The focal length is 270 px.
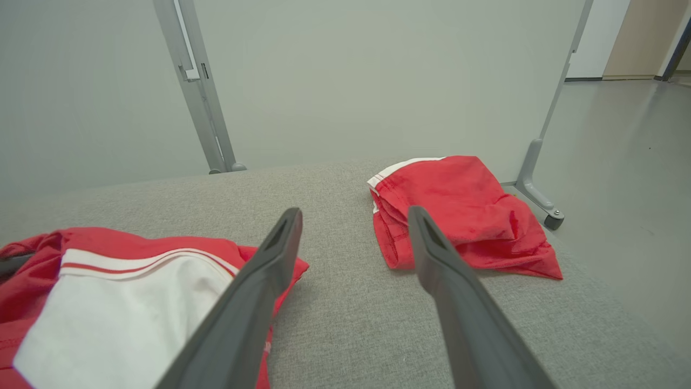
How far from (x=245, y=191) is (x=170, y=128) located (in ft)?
1.40

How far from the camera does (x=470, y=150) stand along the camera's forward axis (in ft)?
2.79

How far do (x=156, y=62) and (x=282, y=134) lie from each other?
0.31m

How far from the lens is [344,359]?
188 millimetres

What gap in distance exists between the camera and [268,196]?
14.05 inches

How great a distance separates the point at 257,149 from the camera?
0.72 meters

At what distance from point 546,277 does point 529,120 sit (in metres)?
0.77

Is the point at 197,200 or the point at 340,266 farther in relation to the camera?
the point at 197,200

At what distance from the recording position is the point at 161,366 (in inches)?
5.28

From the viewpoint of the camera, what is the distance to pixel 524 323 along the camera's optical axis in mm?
212

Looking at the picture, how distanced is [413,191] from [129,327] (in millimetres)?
259

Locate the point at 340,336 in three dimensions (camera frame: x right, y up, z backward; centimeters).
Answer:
(-0.3, -10.9, -20.2)

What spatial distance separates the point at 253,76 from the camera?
0.62 meters

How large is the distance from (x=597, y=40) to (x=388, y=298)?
464.4 cm

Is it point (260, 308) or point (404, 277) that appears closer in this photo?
point (260, 308)

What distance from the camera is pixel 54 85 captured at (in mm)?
547

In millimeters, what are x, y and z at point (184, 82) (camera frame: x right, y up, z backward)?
(-365, 255, -596)

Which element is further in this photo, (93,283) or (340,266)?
(340,266)

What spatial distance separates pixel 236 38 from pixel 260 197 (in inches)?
16.87

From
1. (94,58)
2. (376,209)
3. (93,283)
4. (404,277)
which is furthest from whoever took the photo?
(94,58)

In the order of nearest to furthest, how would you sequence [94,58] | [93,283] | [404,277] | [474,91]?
[93,283] → [404,277] → [94,58] → [474,91]

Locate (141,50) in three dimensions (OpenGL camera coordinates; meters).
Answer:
(-0.432, 0.306, -0.547)

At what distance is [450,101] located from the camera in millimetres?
745
